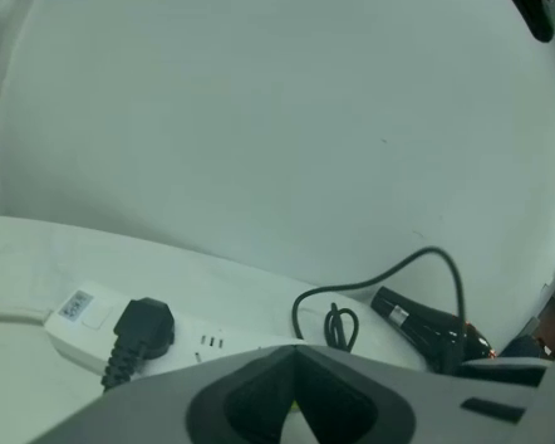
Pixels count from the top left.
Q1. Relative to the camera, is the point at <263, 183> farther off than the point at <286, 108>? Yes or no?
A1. yes

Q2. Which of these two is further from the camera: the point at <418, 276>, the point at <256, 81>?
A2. point at <418, 276>

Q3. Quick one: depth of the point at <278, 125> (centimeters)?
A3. 21.3

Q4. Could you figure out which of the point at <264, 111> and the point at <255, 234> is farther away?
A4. point at <255, 234>

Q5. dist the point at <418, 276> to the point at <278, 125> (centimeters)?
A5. 35.7

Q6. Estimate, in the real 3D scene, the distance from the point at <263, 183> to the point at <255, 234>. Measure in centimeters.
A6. 7.2

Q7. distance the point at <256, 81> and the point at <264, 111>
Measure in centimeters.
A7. 3.5

